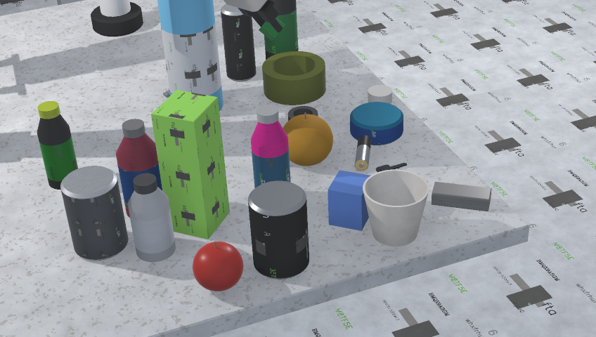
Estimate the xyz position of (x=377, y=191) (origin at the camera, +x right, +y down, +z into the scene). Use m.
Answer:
(0.109, 0.031, 1.286)

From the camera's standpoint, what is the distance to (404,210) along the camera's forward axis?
1.216 m

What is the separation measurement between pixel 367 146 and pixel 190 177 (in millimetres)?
322

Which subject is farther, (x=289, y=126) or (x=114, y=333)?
(x=289, y=126)

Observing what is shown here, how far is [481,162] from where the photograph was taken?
8.355 ft

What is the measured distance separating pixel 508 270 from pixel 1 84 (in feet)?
3.906

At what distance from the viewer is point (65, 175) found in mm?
1400

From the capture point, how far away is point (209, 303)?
1184 mm

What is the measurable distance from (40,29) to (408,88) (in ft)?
4.363

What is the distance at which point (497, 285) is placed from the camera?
2.127 m

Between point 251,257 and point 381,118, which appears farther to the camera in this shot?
point 381,118

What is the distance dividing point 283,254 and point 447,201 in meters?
0.275

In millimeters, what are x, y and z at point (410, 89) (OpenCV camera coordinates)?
(347, -244, 2902)

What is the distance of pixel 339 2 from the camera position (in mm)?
3475

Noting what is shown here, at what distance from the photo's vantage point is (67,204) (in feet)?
4.009

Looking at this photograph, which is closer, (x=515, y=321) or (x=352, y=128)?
(x=352, y=128)

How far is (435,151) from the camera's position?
57.31 inches
